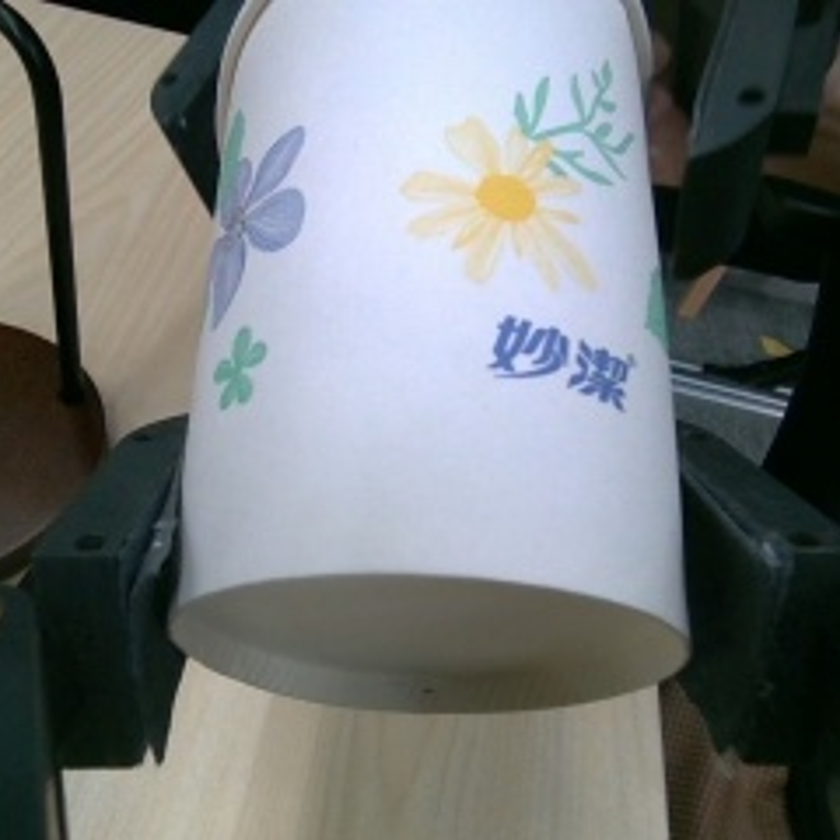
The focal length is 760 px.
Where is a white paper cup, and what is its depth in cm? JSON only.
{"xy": [428, 533], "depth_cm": 5.7}
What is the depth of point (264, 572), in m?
0.060
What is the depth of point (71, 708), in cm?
6.8
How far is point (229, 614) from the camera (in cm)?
6.9
